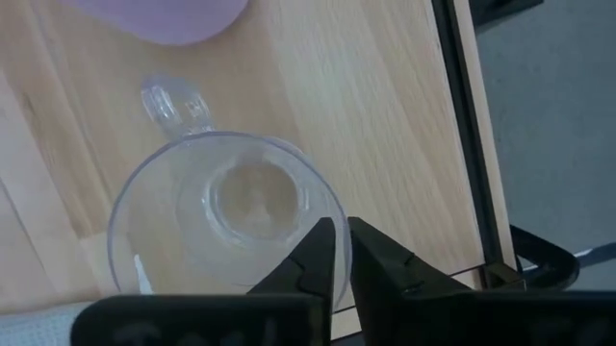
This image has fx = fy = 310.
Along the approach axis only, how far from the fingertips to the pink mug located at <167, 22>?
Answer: 22.9 centimetres
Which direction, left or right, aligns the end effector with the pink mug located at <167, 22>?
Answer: Left
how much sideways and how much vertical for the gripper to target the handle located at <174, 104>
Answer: 14.3 centimetres to the left, 1.3 centimetres up
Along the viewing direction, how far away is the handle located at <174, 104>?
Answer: 30.4 centimetres
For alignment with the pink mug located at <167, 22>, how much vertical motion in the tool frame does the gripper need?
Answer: 8.8 centimetres up
